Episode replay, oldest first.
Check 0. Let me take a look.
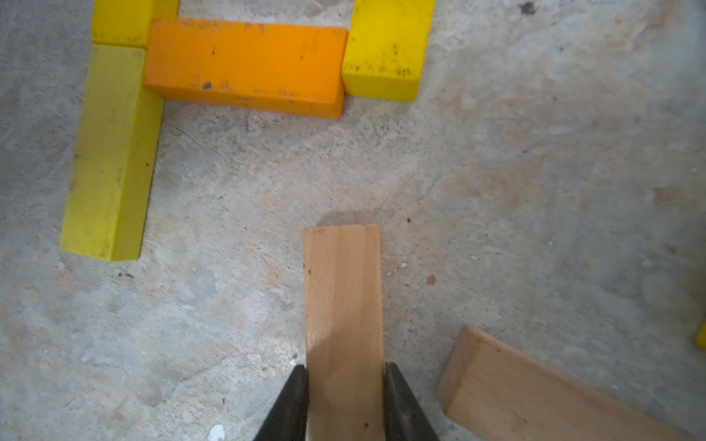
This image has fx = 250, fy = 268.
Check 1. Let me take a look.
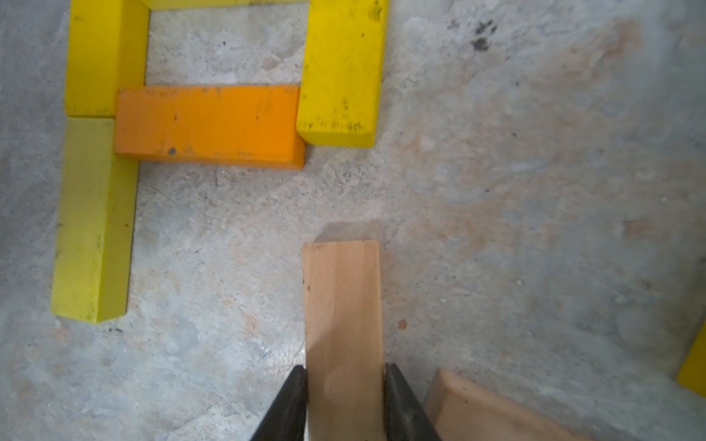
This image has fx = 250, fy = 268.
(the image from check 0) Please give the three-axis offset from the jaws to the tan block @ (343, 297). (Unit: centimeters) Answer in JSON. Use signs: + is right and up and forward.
{"right_cm": 0.0, "up_cm": 2.8, "forward_cm": 0.9}
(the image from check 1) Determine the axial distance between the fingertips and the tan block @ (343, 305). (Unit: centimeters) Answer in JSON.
{"result_cm": 0.8}
